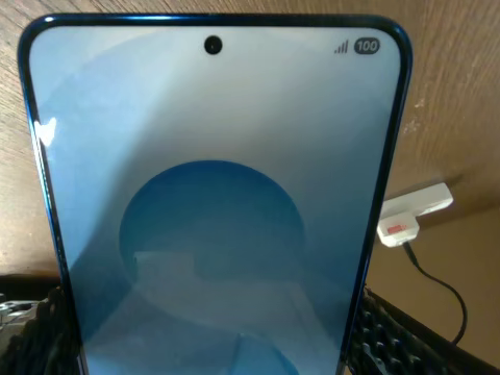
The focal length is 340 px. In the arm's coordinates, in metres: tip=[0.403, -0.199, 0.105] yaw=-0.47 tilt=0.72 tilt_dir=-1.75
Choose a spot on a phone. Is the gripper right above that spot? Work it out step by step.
Phone: at (216, 119)
Where the gripper would land: (212, 308)
Error right in the picture: about 0.009 m
Error up in the picture: about 0.044 m
Picture right, in the arm's axes = (cos(yaw), sin(yaw)) = (cos(-0.47), sin(-0.47)) = (0.892, -0.453)
Picture up, in the arm's axes = (-sin(yaw), cos(yaw)) = (0.453, 0.892)
Move = error right * picture right + error up * picture up = 0.009 * (0.892, -0.453) + 0.044 * (0.453, 0.892) = (0.028, 0.035) m
Goal = tip + move = (0.403, -0.199) + (0.028, 0.035) = (0.431, -0.164) m
Length of the move = sqrt(0.028^2 + 0.035^2) = 0.045 m
Lined up (within 0.02 m)? 0.045 >= 0.02, so no
